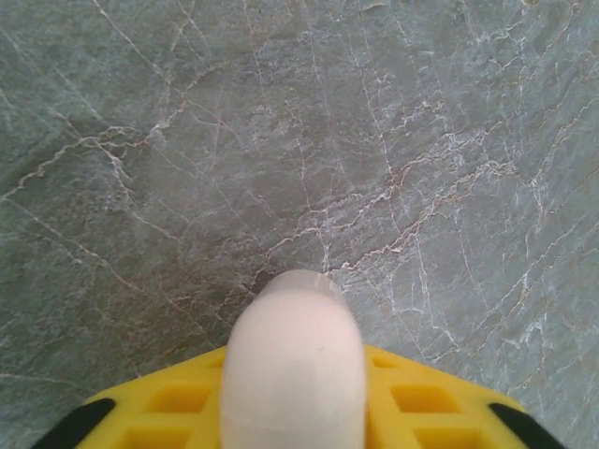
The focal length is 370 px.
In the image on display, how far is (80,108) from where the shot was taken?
0.077m

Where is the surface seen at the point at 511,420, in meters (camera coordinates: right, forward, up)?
(0.033, 0.056, -0.030)

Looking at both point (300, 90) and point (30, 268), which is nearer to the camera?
point (30, 268)

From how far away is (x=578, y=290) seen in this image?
201mm

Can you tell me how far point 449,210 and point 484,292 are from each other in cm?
4.5

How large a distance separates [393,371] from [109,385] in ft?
0.218

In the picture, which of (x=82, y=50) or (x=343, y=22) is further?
(x=343, y=22)

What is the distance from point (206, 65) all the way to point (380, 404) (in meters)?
0.082

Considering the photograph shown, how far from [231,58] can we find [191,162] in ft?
0.091

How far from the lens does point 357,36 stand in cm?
10.8

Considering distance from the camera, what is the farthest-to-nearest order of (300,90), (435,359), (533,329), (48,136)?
(533,329) → (435,359) → (300,90) → (48,136)

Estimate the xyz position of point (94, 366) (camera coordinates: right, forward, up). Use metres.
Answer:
(-0.047, 0.085, -0.033)

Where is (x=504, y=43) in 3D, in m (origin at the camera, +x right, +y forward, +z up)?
(0.082, 0.142, 0.071)

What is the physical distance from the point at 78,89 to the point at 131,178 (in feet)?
0.068

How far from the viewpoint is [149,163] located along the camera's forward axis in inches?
3.36

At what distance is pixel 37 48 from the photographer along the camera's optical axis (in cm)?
7.2

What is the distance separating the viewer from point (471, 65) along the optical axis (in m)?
0.134

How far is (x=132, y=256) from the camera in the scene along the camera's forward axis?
0.283ft

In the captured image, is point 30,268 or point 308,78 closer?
point 30,268

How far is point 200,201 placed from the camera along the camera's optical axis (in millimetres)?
92

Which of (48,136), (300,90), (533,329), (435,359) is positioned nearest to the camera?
(48,136)

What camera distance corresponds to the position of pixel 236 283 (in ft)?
0.328

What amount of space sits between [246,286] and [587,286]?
0.207 m
